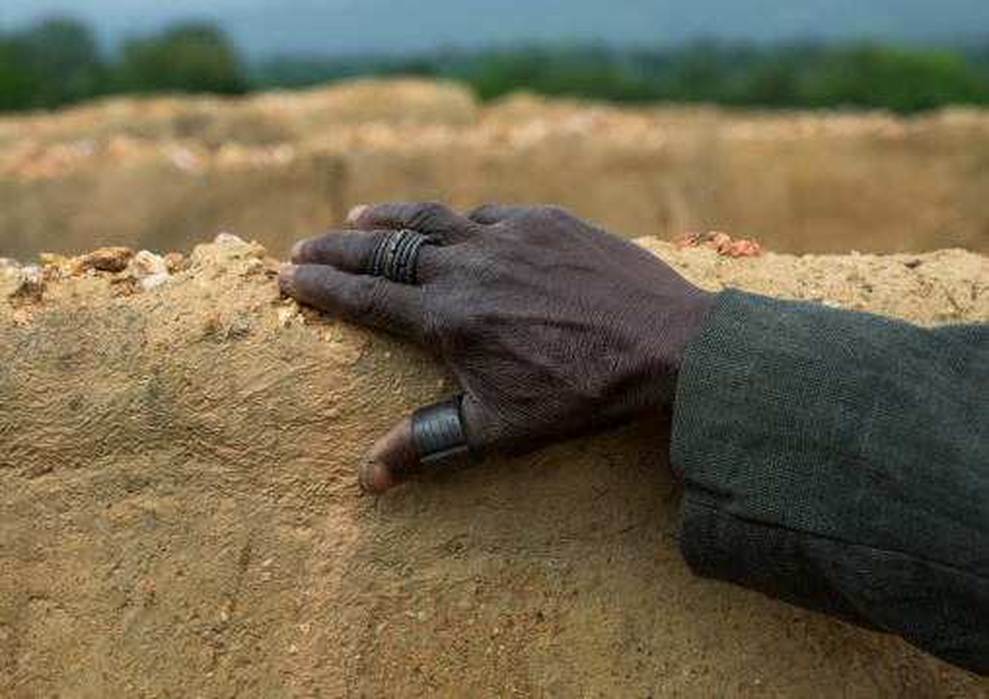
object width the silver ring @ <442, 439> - 27 millimeters
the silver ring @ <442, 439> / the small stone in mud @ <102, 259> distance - 173 millimeters
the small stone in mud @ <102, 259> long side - 28 millimeters
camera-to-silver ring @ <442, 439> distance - 558 millimeters
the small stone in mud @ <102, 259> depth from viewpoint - 610 millimeters
